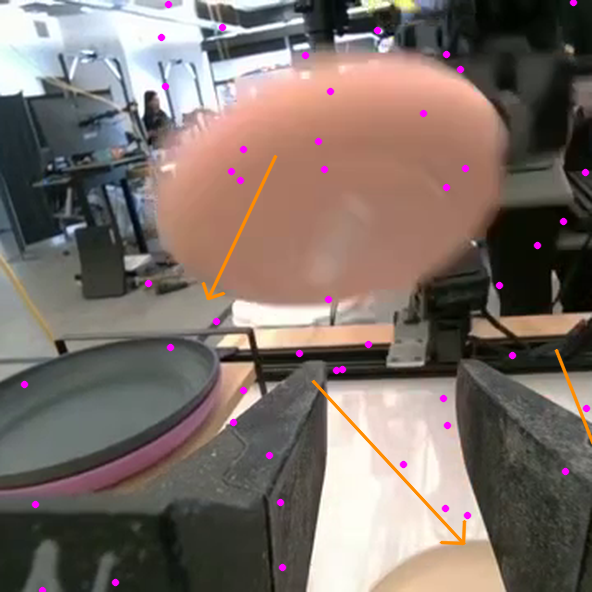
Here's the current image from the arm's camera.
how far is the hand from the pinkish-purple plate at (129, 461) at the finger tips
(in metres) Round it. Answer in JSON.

{"estimate_m": 0.27}

